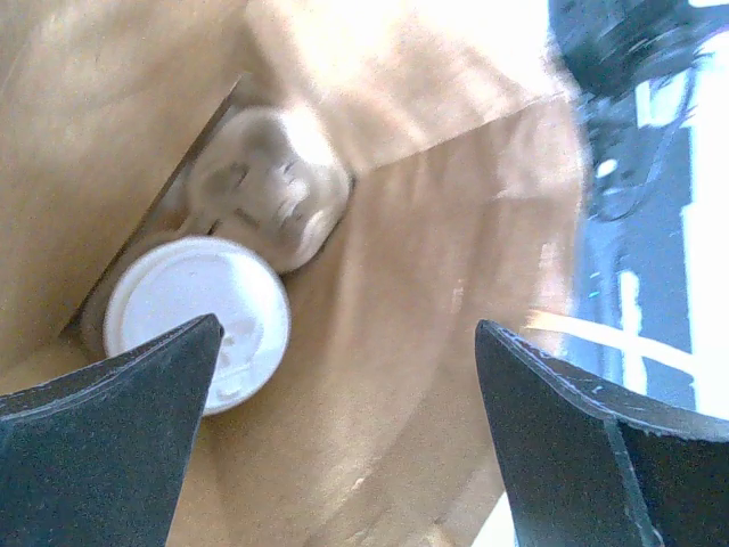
**Question:** In the actual world, the surface at [656, 392] is how far from the surface at [668, 419]?
**Answer:** 14.1 inches

**Question:** Is the surface at [175, 366] nearer than 8 inches to the camera or not? Yes or no?
**Answer:** yes

**Question:** Find the distance between the surface at [157, 342] and the surface at [611, 152].
**Answer:** 14.8 inches

**Question:** Check: the surface at [668, 419] nearer than 5 inches to camera? Yes or no?
**Answer:** yes

**Question:** The surface at [157, 342] and the surface at [630, 290]: which one is nearer to the camera?
**Answer:** the surface at [157, 342]

**Question:** Has the surface at [611, 152] got more than 6.2 inches of space between it and the camera? Yes or no?
**Answer:** yes

